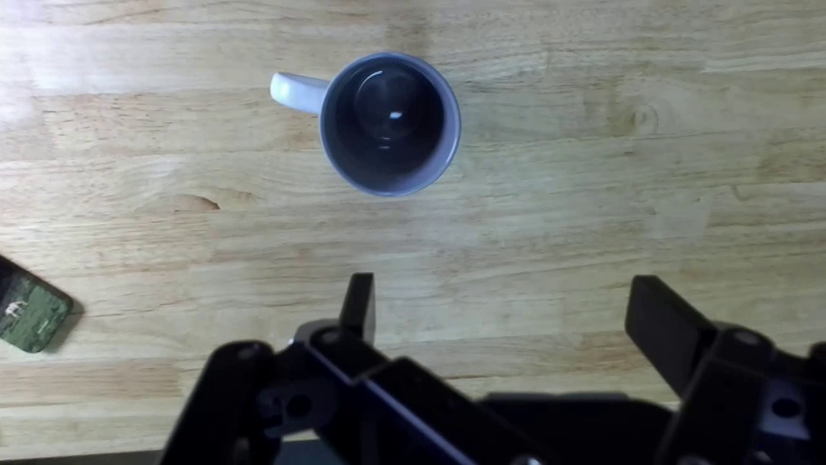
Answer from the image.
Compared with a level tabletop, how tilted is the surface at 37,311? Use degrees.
2
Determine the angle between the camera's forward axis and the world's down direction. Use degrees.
22
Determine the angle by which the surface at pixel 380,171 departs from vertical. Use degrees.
2
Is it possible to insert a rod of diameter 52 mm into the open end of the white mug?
Yes.
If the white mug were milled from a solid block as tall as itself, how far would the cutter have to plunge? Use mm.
125
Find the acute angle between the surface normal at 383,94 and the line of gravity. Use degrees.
2
